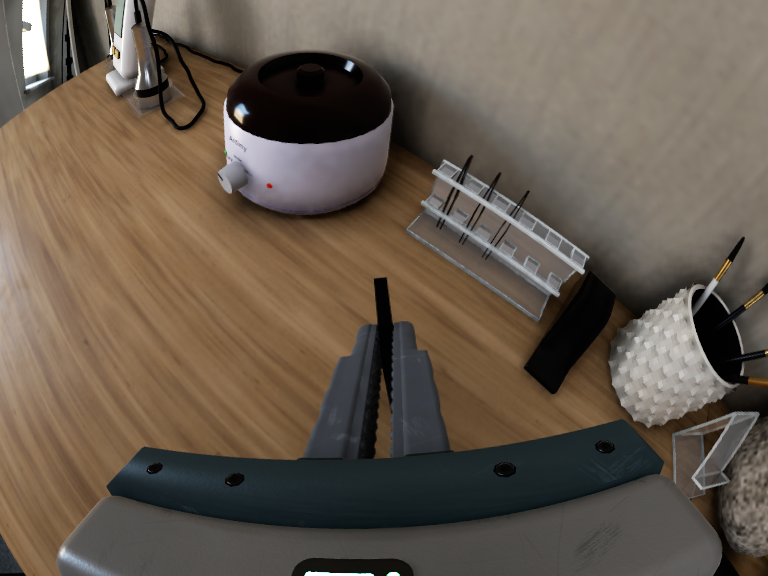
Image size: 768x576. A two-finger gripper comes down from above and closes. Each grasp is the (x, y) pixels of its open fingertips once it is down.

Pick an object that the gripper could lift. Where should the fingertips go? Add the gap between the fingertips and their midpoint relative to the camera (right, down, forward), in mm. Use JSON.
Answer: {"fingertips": [[552, 306], [594, 346]], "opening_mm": 61, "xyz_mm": [186, 38, 311]}

